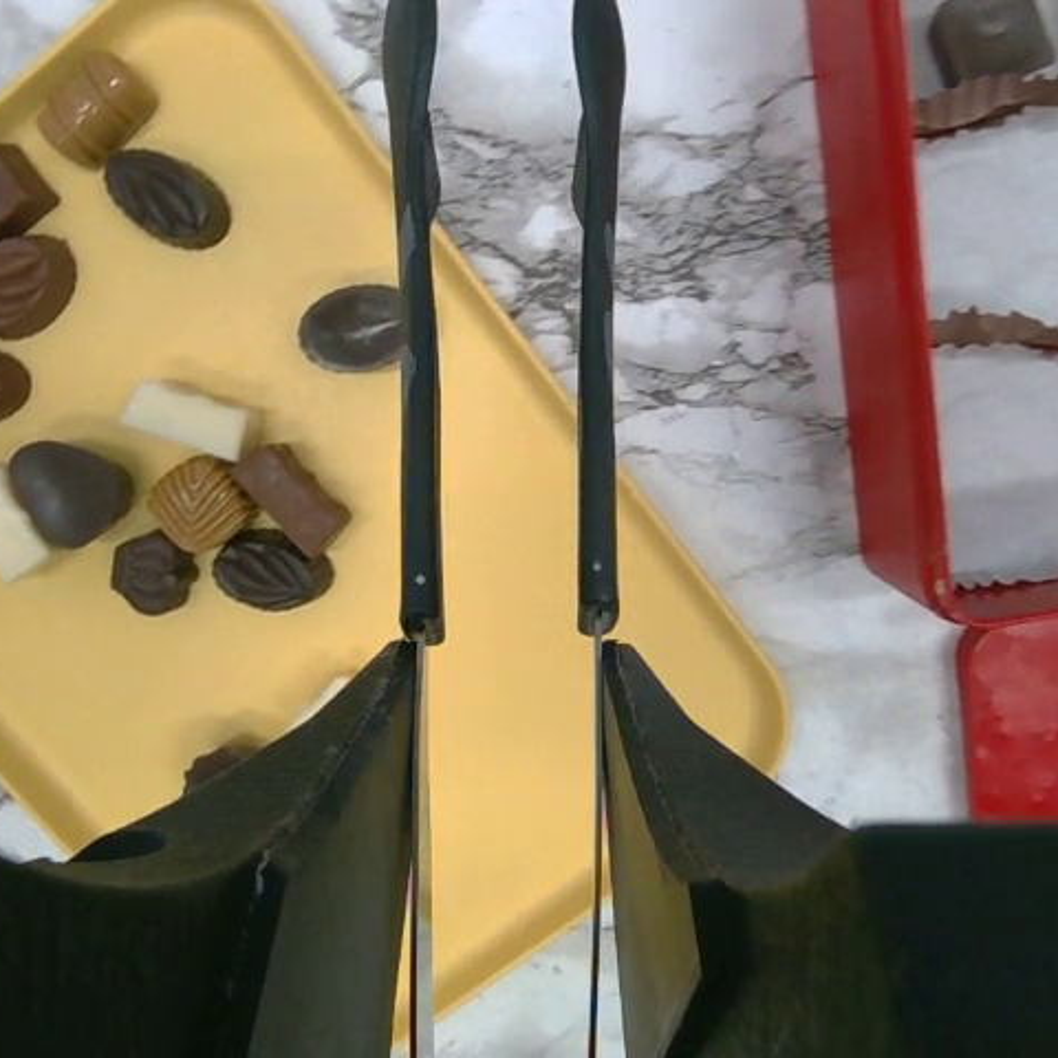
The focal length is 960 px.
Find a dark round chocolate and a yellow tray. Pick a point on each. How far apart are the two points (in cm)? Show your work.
Dark round chocolate: at (351, 331), depth: about 27.3 cm
Yellow tray: at (91, 693), depth: about 31.3 cm
Offset across the image: about 14.5 cm
Depth offset = 31.3 - 27.3 = 4.0 cm
Distance = sqrt(offset across the image^2 + depth offset^2) = sqrt(14.5^2 + 4.0^2) = 15.0 cm
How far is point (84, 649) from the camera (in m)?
0.311
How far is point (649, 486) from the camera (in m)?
0.306
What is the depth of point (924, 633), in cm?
31.4
